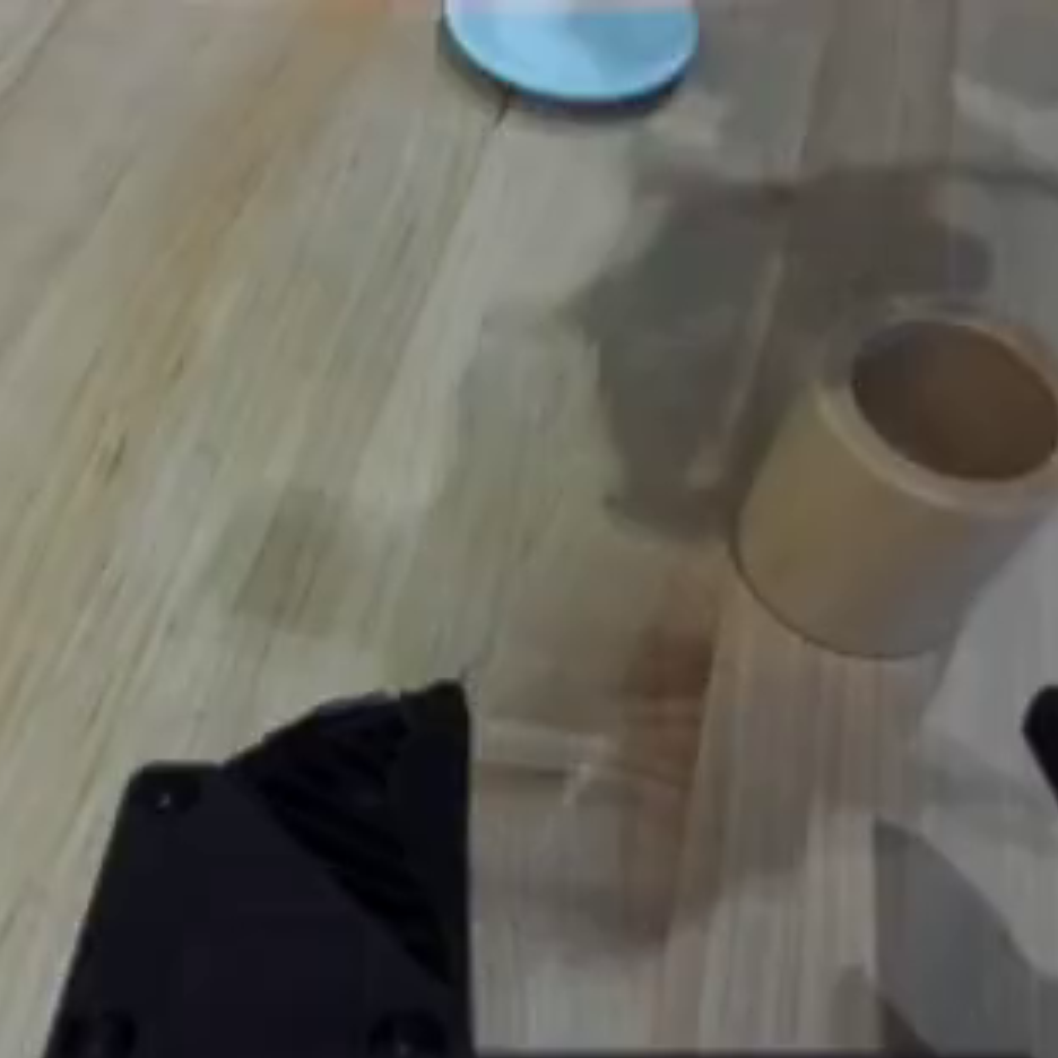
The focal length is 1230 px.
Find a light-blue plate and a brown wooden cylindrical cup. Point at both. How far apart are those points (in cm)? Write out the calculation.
Light-blue plate: pixel (591, 52), depth ≈ 38.4 cm
Brown wooden cylindrical cup: pixel (869, 561), depth ≈ 26.0 cm
Offset across the image ≈ 17.1 cm
Depth offset = 38.4 - 26.0 = 12.4 cm
Distance = sqrt(offset across the image^2 + depth offset^2) = sqrt(17.1^2 + 12.4^2) = 21.1 cm
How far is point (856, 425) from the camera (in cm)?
24.6
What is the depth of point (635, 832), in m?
0.256
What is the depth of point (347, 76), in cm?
37.4
